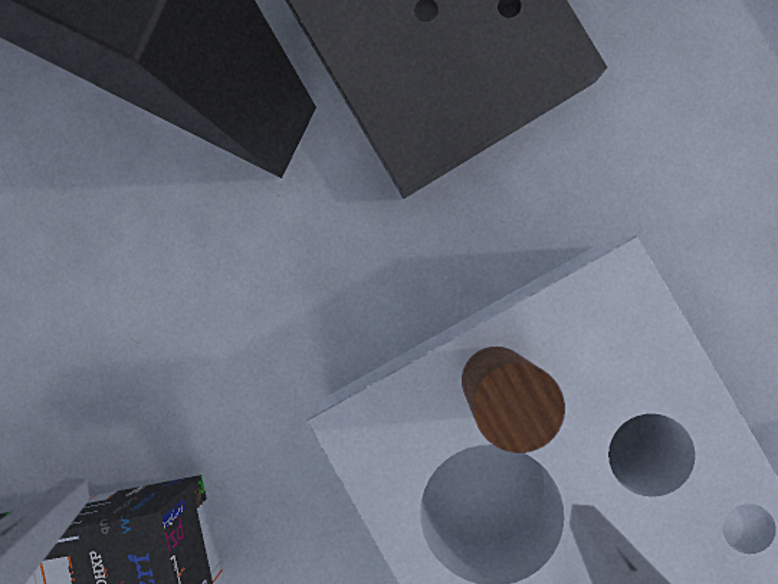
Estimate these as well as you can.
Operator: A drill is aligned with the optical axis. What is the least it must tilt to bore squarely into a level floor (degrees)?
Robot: 3 degrees.
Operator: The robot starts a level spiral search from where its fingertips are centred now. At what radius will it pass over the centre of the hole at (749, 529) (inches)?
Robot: 5 inches.
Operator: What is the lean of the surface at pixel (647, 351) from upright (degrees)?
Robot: 90 degrees.
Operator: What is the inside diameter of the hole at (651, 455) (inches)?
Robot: 1 inch.
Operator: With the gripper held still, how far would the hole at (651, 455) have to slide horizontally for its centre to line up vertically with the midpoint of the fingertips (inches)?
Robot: 3 inches.
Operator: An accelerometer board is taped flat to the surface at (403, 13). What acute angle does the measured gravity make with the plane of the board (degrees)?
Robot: 90 degrees.
